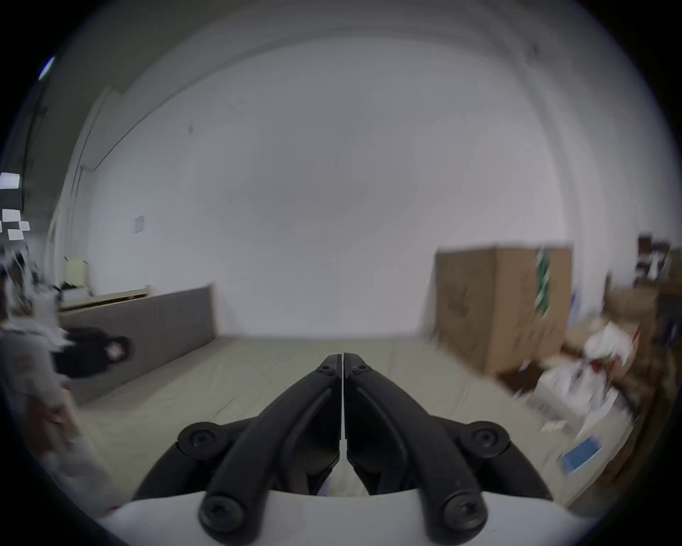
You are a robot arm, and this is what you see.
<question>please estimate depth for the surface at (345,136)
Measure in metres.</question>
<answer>1.141 m</answer>
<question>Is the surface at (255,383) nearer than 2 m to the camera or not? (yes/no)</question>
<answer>yes</answer>
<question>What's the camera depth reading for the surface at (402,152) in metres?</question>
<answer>1.116 m</answer>
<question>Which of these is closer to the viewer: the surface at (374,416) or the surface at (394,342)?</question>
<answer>the surface at (374,416)</answer>
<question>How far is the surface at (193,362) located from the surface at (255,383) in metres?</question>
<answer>0.437 m</answer>
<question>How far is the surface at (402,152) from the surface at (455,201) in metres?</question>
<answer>0.464 m</answer>
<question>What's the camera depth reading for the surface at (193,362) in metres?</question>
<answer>0.799 m</answer>
